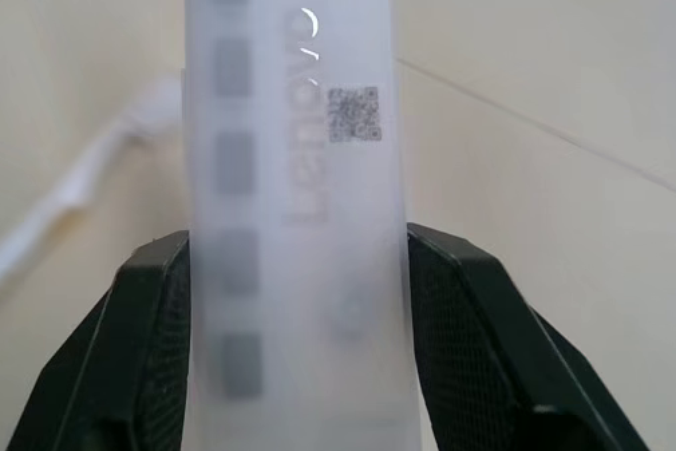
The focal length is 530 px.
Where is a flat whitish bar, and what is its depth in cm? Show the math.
Pixel: (295, 147)
Edge pixels: (191, 201), (400, 191)
Apparent span = sqrt((400 - 191)^2 + (201 - 191)^2) = 209 px
True span ≈ 3.6 cm
Depth = focal length * true span / apparent span = 530 * 3.6 / 209 = 9.1 cm
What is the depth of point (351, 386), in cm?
8.9
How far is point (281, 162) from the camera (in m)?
0.09
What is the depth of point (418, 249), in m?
0.09
